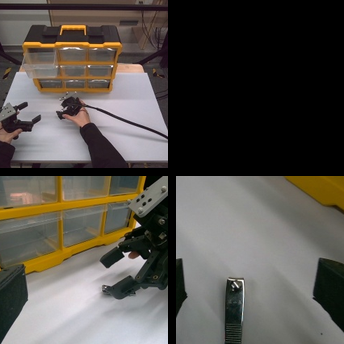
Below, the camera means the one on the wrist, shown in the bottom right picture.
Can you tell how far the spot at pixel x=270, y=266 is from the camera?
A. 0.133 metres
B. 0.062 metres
A
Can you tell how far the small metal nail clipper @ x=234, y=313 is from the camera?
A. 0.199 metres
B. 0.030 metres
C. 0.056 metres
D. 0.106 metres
D
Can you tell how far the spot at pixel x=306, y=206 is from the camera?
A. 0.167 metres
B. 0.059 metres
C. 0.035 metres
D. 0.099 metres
A
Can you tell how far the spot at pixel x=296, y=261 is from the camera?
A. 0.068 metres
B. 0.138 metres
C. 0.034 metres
B
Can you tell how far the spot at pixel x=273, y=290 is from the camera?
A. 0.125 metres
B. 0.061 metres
A
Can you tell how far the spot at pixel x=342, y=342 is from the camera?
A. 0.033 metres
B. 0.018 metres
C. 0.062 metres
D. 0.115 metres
D
